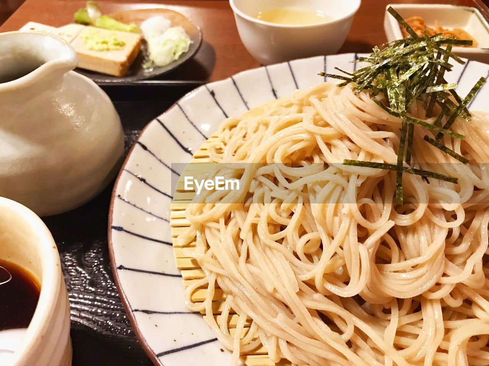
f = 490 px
> How far apart, point to point, are the small round dish of condiment at (143, 54) and the shredded cabbage garnish at (167, 45)?
Estimated: 2.7 centimetres.
